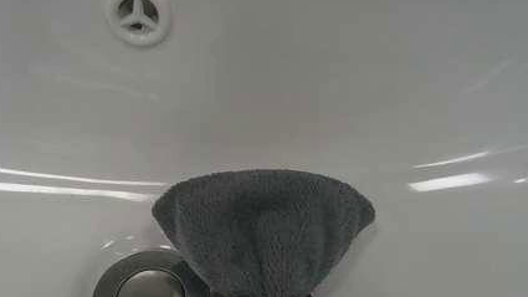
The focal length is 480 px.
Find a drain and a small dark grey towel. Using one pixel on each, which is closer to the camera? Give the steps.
Drain: pixel (138, 11), depth ≈ 20.8 cm
Small dark grey towel: pixel (262, 235), depth ≈ 18.2 cm
Comparison: 18.2 < 20.8
Closer: small dark grey towel
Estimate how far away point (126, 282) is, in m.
0.244
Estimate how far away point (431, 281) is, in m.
0.235
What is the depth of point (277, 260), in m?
0.177
